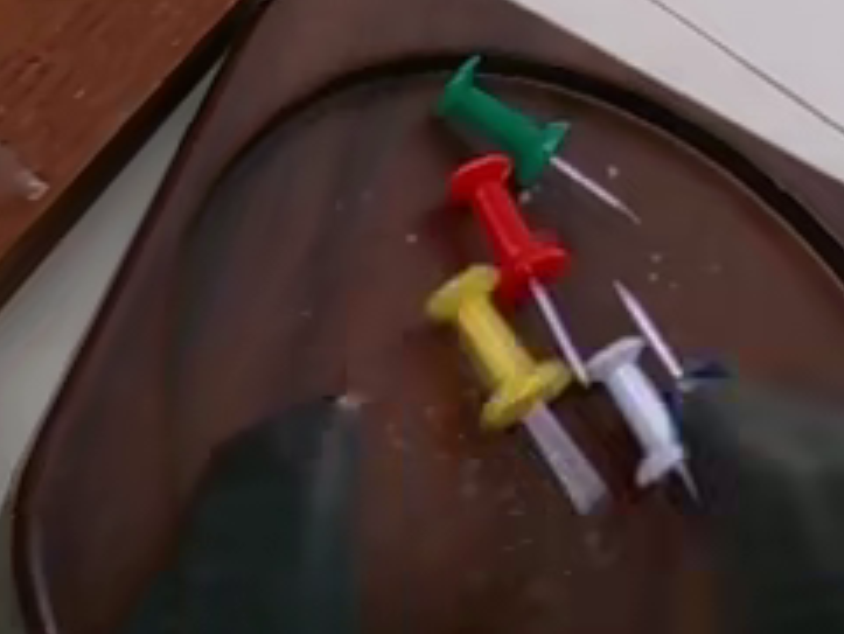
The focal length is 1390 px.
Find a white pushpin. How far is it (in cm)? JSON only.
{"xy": [618, 362], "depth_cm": 13.8}
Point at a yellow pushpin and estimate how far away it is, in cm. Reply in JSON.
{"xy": [523, 380], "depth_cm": 13.1}
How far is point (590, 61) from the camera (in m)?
0.157
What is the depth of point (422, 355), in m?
0.131
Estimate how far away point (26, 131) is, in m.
0.116
